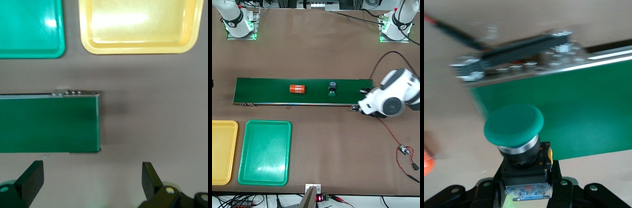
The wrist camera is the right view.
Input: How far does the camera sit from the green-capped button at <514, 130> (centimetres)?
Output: That's 11 cm.
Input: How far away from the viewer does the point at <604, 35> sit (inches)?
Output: I'd say 8 in.
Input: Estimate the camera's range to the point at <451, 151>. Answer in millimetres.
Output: Estimated at 352 mm.
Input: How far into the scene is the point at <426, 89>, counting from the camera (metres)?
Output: That's 0.26 m.
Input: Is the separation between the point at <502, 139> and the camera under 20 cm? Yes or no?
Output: Yes.
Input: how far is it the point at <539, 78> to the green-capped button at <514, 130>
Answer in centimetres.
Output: Around 8 cm.
